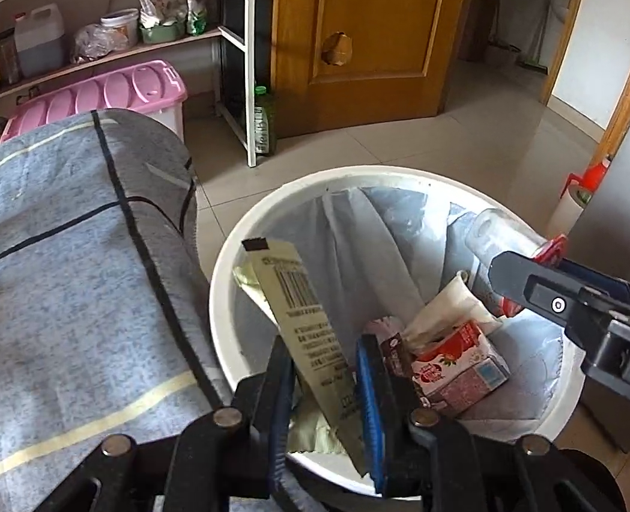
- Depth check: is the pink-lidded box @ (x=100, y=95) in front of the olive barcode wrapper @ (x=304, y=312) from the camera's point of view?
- no
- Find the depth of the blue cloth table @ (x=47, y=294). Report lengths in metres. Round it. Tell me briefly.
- The blue cloth table @ (x=47, y=294) is at a depth of 0.19 metres.
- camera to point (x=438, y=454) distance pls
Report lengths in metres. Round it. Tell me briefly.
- From the viewpoint of this photo, point (x=438, y=454) is 0.07 metres away.
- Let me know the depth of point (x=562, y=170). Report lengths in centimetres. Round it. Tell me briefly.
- Point (x=562, y=170) has a depth from the camera of 141 centimetres.
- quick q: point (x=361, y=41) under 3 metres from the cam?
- yes
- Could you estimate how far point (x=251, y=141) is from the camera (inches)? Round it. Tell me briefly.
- In this image, the depth of point (x=251, y=141) is roughly 43 inches.
